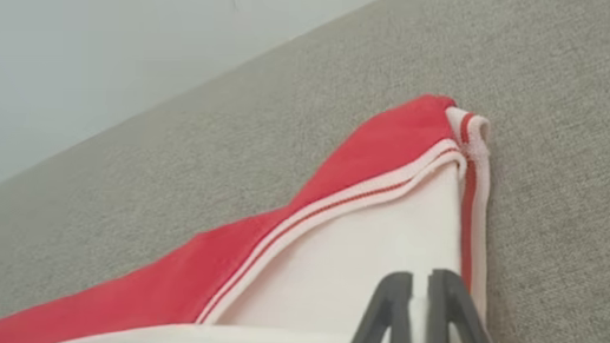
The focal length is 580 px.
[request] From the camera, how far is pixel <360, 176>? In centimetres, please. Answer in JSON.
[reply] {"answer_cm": 17.9}
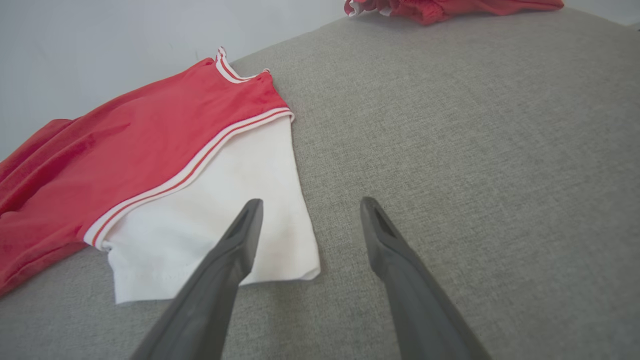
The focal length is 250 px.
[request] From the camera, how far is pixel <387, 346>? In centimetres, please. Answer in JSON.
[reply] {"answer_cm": 9.5}
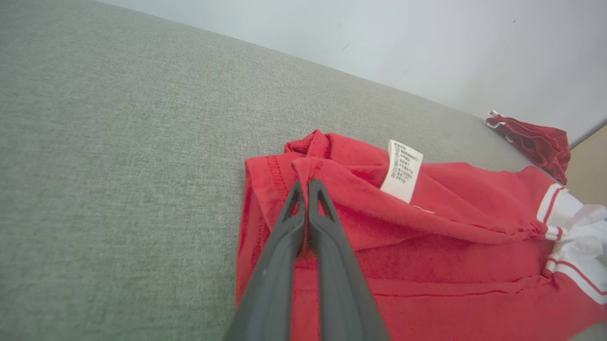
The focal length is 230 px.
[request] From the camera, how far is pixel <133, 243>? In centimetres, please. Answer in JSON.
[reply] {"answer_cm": 10.7}
